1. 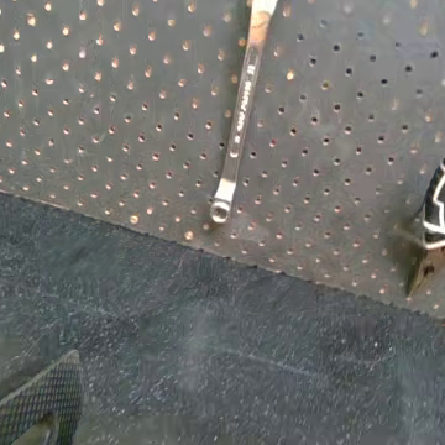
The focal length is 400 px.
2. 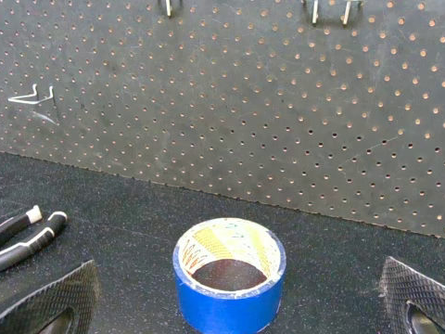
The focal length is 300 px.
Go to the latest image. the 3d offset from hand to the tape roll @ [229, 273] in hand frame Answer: left 0.014 meters; down 0.157 meters; forward 0.141 meters
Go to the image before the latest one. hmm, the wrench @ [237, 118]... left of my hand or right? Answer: left
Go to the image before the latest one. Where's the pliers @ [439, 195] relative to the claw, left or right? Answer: right
